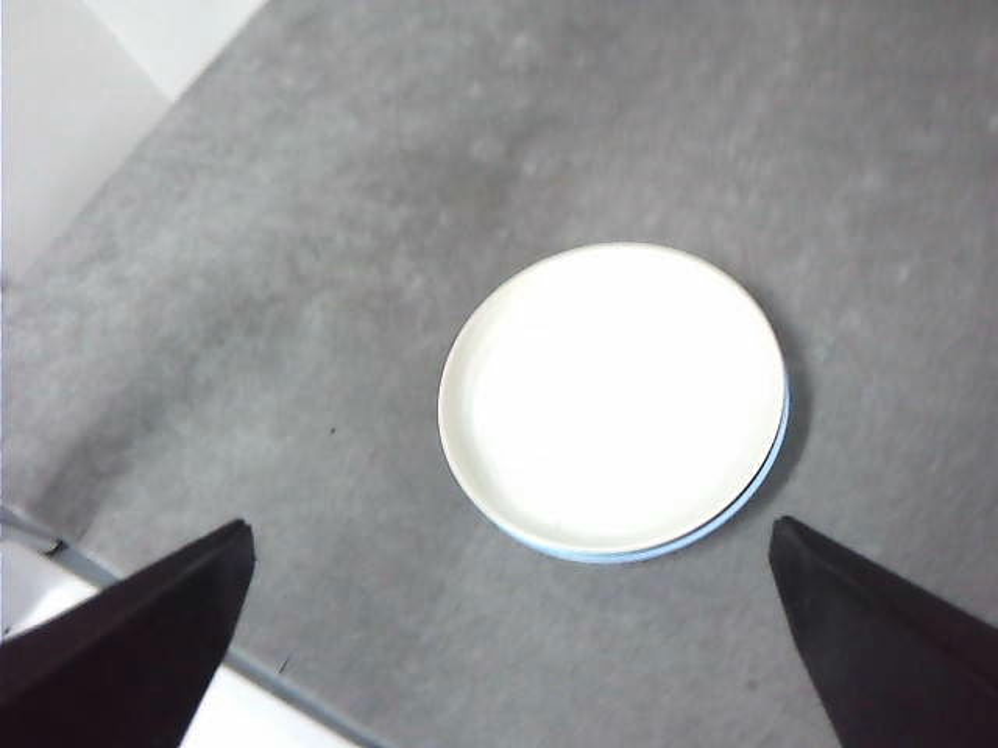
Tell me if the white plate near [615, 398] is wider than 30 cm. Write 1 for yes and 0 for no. 0
